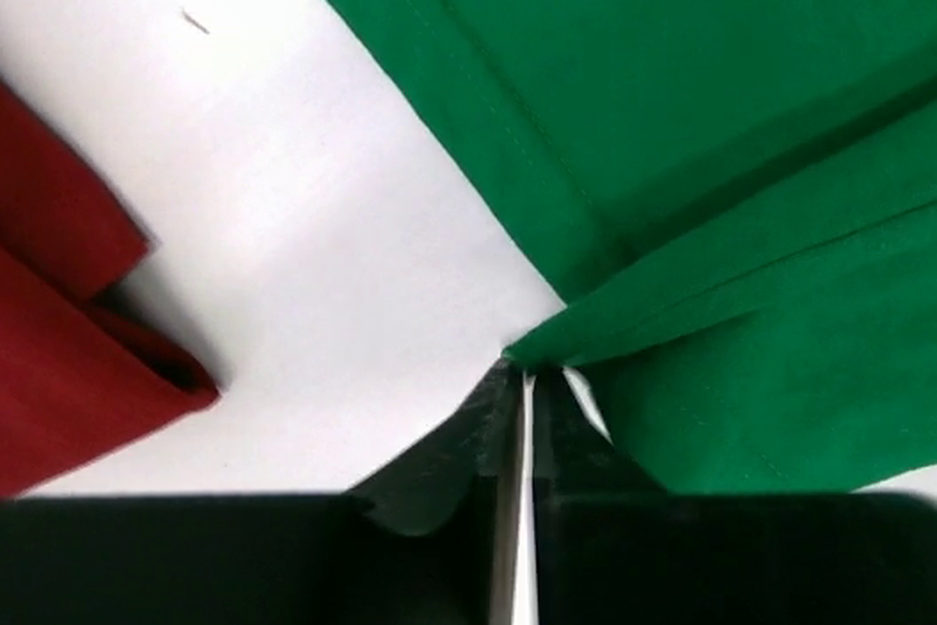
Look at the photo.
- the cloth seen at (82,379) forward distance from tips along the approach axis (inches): 0.6
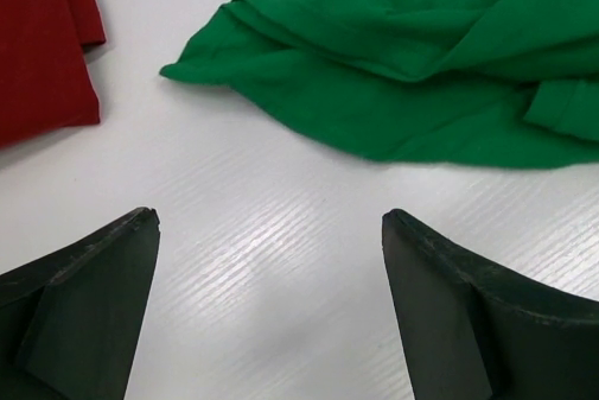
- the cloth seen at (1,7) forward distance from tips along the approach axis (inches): 6.7
